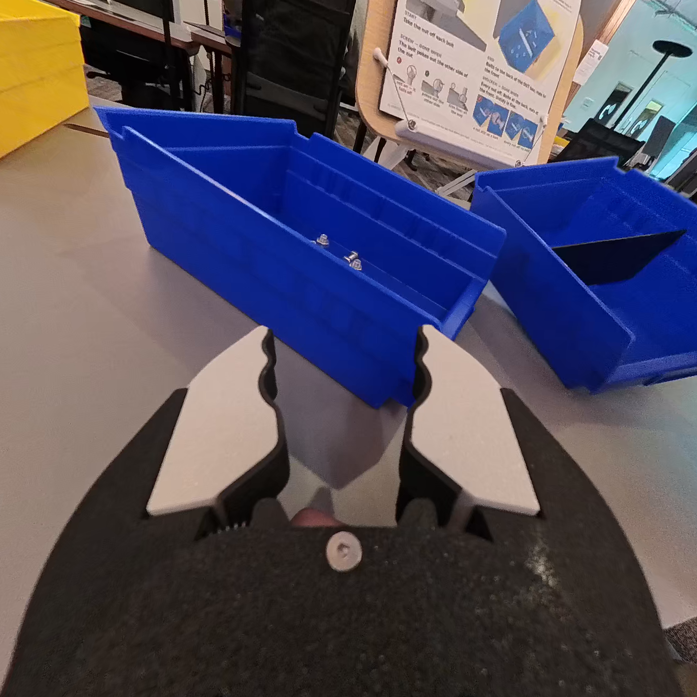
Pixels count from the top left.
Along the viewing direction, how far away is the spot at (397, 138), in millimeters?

408 mm

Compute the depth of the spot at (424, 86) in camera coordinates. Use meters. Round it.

0.39 m

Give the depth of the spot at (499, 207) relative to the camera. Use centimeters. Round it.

33 cm

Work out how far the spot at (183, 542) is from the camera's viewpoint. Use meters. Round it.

0.05 m

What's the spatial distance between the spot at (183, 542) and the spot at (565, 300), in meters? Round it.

0.34 m

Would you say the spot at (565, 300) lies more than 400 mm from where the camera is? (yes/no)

no

